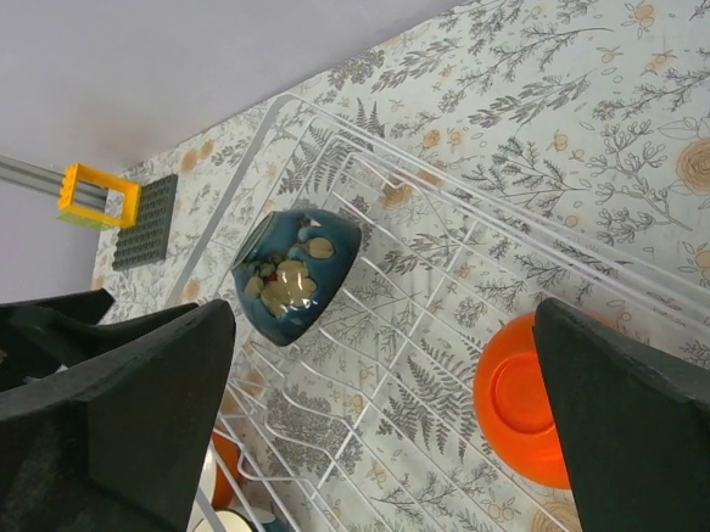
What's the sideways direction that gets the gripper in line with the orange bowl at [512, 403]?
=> Right
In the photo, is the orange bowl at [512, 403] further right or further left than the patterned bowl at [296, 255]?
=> Right
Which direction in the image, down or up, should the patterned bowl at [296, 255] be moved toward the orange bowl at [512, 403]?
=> Down
